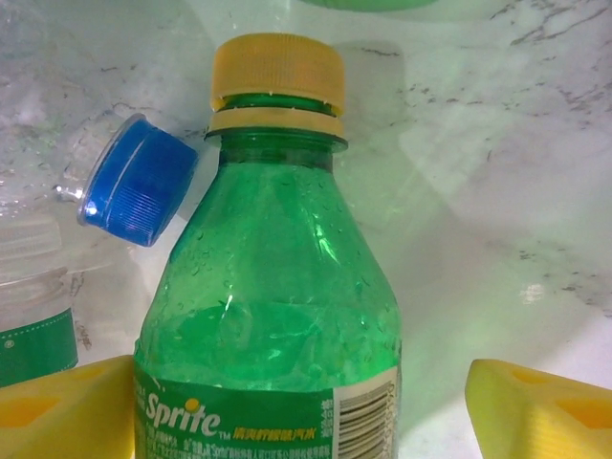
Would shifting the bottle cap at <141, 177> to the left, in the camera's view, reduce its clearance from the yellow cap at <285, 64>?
No
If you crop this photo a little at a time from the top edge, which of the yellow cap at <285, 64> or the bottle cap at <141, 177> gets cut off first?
The yellow cap
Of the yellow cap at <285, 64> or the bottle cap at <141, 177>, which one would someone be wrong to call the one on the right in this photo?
The bottle cap
